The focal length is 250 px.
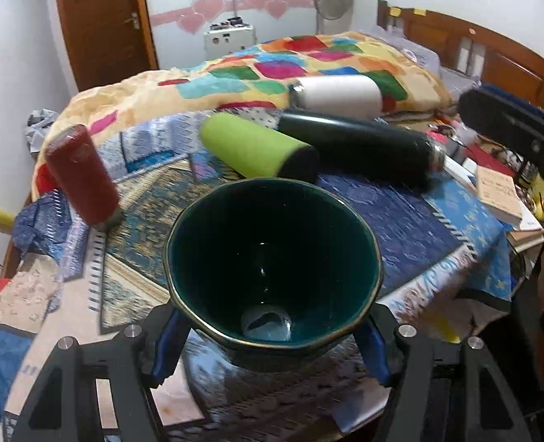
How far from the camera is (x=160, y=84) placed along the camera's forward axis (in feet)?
1.91

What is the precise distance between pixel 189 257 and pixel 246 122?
0.23m

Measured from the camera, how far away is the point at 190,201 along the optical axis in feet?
0.93

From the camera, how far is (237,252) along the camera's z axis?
135 mm

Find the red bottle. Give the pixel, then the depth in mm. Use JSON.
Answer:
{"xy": [81, 175], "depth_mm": 203}

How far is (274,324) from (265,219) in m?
0.07

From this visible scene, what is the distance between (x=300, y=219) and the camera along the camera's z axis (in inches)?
4.92

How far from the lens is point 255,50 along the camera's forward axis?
3.101ft

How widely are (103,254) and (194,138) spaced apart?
35.4 cm

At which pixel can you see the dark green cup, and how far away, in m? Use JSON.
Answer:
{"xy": [272, 263], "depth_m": 0.144}

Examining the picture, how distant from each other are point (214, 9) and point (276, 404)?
7.483 feet

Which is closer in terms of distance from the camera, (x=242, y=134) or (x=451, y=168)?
(x=242, y=134)

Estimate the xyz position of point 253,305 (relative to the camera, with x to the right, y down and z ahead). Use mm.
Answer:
(-12, 54, 153)

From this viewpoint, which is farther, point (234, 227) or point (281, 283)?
point (281, 283)

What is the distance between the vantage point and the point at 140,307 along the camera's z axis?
192mm

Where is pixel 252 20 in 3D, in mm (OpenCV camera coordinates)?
(-164, -1661, 1606)

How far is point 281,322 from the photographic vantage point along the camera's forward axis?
0.486ft

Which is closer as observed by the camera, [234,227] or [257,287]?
[234,227]

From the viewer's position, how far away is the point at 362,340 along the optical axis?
0.284 ft
